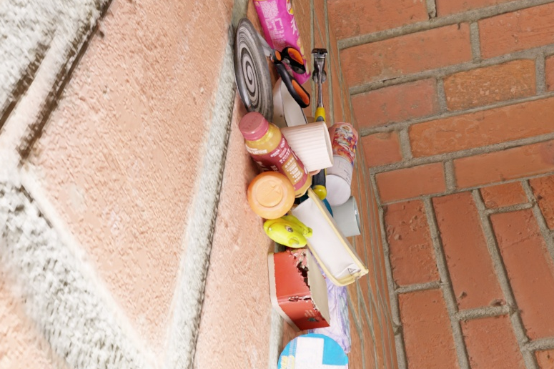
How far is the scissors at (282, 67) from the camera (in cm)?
119.4
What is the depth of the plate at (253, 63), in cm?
103.6
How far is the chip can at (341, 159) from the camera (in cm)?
132.0
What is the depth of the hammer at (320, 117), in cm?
124.1
